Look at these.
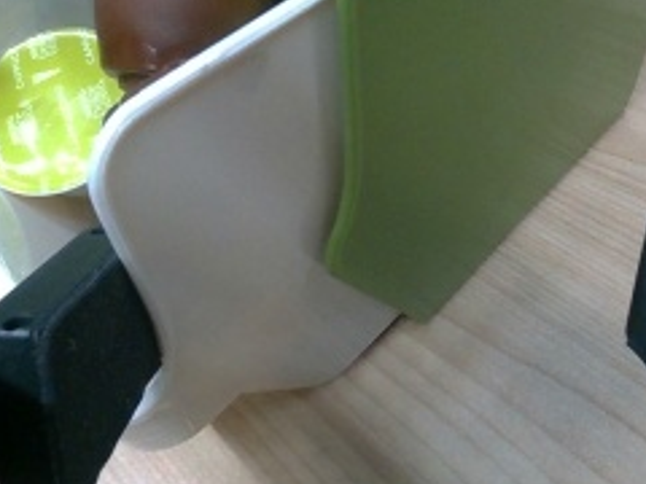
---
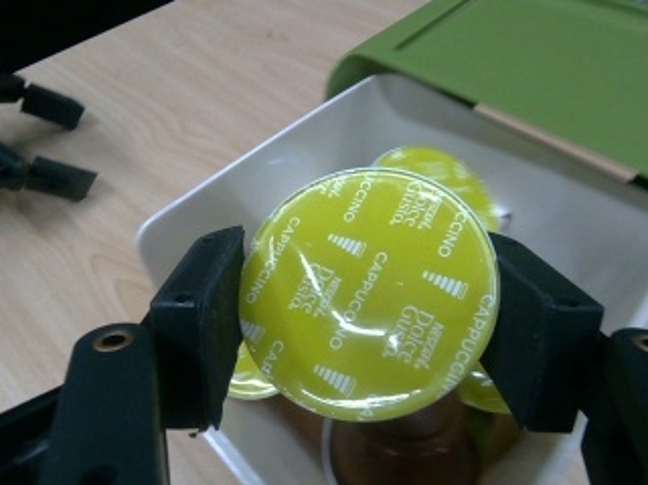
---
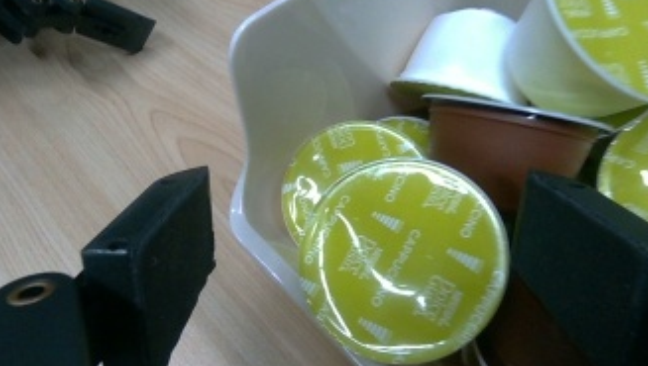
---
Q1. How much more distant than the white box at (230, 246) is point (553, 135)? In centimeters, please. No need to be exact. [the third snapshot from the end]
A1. 8

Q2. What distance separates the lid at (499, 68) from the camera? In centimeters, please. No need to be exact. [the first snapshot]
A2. 12

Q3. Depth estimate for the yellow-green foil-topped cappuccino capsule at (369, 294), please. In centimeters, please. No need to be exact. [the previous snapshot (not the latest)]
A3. 8

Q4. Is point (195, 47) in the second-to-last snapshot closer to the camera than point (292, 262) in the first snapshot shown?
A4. no

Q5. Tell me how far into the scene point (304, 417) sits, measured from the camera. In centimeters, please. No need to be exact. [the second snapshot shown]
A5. 18

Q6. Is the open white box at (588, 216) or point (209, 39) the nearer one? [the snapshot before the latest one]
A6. open white box at (588, 216)

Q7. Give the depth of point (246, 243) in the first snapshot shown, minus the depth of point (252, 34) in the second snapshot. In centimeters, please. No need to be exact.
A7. -36

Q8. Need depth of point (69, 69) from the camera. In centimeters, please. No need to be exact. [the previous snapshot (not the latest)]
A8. 41

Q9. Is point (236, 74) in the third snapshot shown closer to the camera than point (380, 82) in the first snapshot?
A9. no

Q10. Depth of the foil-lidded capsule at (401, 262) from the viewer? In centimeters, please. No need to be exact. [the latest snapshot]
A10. 11

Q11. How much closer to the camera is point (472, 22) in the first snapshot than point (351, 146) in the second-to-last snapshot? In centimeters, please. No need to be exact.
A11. 11

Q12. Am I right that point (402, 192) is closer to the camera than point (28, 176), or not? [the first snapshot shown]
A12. yes

